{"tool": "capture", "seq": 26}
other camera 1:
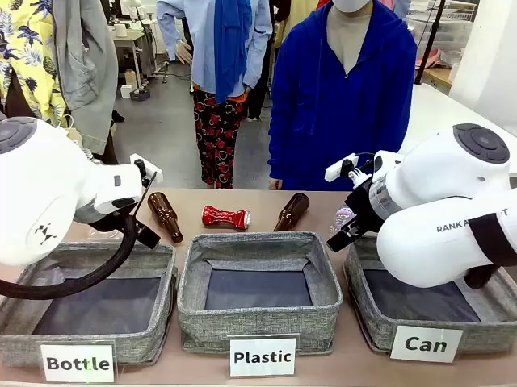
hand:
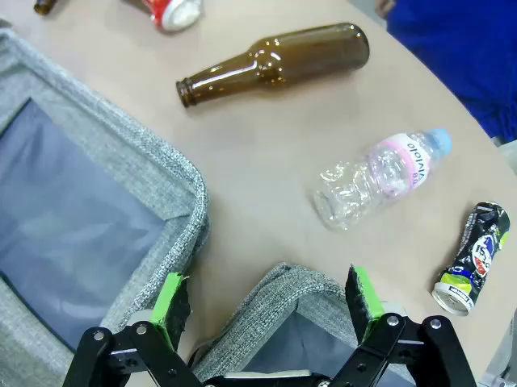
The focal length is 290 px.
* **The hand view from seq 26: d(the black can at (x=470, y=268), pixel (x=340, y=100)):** 23.5 cm
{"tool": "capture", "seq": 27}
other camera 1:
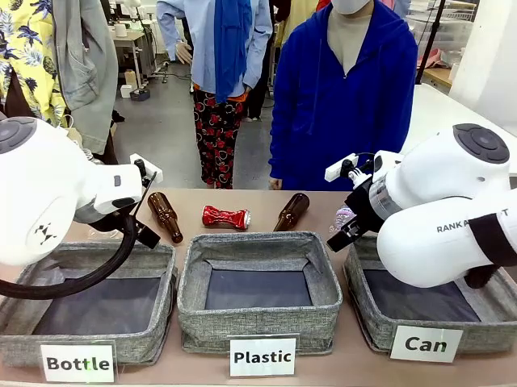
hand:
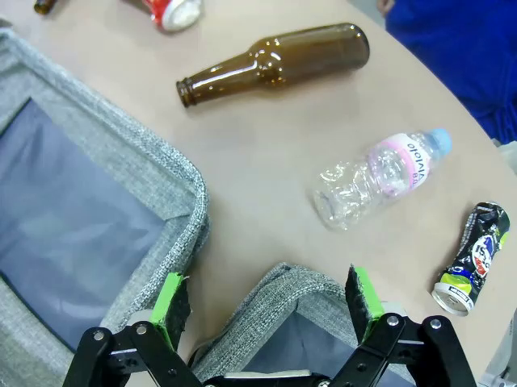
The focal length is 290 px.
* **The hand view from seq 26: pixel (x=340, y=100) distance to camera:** 29.5 cm
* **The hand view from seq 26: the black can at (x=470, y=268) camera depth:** 25.3 cm
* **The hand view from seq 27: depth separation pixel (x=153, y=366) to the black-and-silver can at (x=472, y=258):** 18.5 cm
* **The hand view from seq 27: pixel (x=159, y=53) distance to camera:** 27.4 cm
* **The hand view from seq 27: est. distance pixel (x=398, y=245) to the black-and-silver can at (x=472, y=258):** 9.2 cm
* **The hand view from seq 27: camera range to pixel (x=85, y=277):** 22.8 cm
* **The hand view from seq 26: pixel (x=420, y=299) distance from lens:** 28.1 cm
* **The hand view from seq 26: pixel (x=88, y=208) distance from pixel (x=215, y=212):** 12.1 cm
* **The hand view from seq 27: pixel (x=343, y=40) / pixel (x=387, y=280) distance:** 24.9 cm
